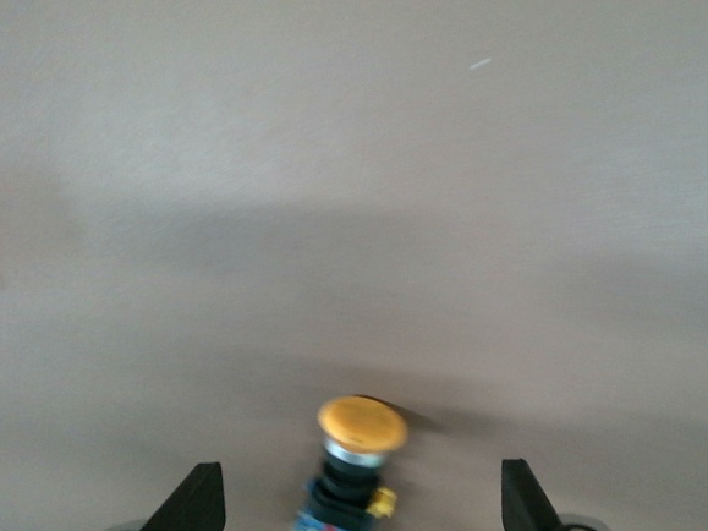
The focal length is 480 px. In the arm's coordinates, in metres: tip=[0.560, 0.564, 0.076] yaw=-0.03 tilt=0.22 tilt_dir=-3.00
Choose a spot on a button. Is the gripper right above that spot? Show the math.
Button: pixel (351, 483)
Going straight down, the gripper lands at: (401, 395)
Offset right in the image ≈ -0.019 m
Offset up in the image ≈ -0.035 m
Image right, in the arm's axes = (cos(yaw), sin(yaw)) = (cos(-0.03), sin(-0.03)) = (1.000, -0.030)
Image up, in the arm's axes = (-sin(yaw), cos(yaw)) = (0.030, 1.000)
Move = offset right × image right + offset up × image up = -0.019 × (1.000, -0.030) + (-0.035) × (0.030, 1.000) = (-0.020, -0.034) m
Target = tip + move = (0.560, 0.564) + (-0.020, -0.034) = (0.540, 0.530) m
Distance to move = √((-0.020)² + (-0.034)²) = 0.039 m
Lined up (within 0.02 m)? 0.039 ≥ 0.02, so no
